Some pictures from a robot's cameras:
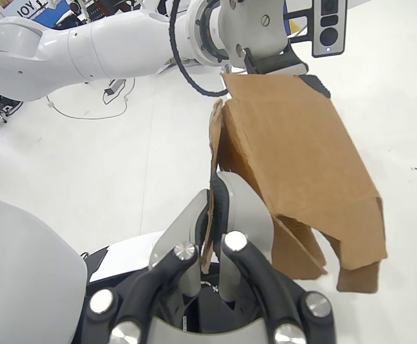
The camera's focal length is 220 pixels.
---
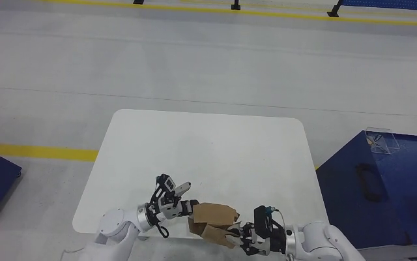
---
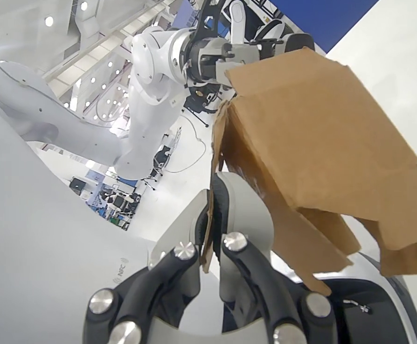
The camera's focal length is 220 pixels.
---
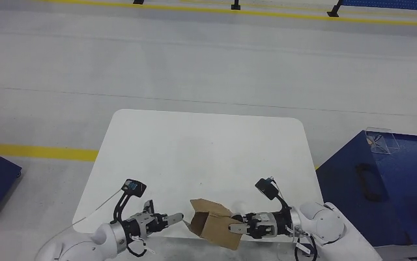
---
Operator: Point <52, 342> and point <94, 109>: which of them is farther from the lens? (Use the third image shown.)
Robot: I'd go with point <94, 109>.
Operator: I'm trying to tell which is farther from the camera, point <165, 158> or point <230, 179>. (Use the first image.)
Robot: That's point <165, 158>.
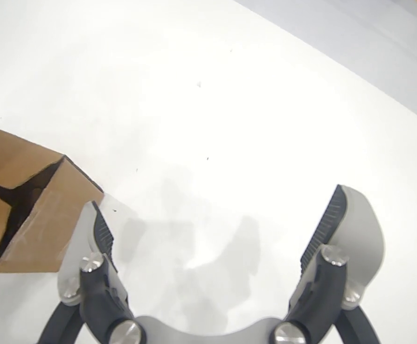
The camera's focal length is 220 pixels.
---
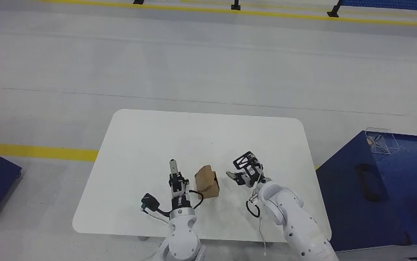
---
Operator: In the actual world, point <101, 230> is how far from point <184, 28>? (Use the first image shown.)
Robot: Straight line: 128.1cm.
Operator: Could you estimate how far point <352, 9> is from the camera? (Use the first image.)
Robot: Looks like 54.7cm.
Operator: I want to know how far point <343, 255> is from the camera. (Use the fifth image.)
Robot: 6.9cm from the camera.
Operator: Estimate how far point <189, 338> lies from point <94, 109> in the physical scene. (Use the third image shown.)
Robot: roughly 677.6cm
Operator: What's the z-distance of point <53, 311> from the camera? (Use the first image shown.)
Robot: I'd estimate 26.5cm.
